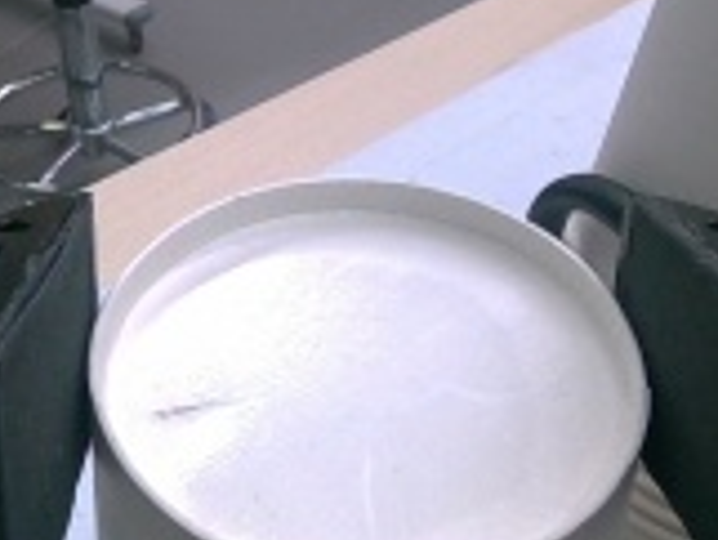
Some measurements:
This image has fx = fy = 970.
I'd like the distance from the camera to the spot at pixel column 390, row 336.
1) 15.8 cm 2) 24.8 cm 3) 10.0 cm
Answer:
3
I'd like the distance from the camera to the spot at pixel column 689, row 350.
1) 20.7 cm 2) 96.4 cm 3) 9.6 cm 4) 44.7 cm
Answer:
3
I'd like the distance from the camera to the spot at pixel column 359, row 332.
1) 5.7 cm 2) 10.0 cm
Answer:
2
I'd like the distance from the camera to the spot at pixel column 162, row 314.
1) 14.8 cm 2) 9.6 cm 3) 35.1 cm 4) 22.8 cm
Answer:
2
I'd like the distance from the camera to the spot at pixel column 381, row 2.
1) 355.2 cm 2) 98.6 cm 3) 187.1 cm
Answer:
3
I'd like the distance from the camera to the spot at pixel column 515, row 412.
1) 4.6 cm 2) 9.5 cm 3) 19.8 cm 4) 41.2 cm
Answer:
2
